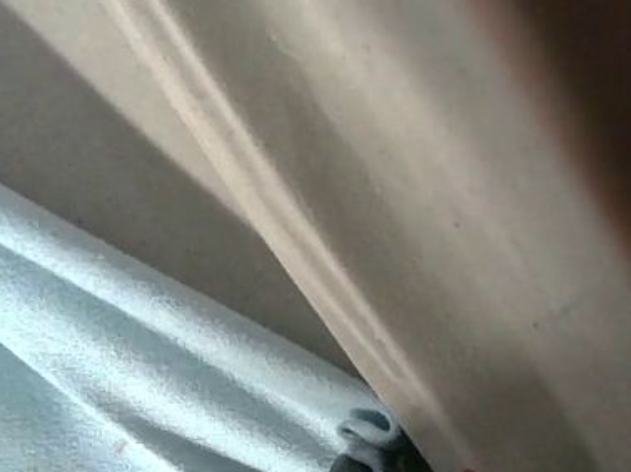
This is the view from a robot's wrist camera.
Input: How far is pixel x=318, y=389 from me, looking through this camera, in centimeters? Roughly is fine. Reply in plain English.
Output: From the lens, pixel x=318, y=389 is about 10 cm away.
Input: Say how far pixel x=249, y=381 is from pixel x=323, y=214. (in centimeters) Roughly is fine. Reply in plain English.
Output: The estimated distance from pixel x=323, y=214 to pixel x=249, y=381 is 3 cm.
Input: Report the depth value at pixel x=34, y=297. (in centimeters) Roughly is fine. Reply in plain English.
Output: Measured from the camera, pixel x=34, y=297 is 11 cm away.
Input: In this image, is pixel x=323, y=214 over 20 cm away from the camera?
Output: no
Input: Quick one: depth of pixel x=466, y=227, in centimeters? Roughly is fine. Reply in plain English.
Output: The depth of pixel x=466, y=227 is 9 cm.
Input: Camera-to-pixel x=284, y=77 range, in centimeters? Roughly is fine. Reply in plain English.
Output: Along the camera's viewing axis, pixel x=284, y=77 is 9 cm out.
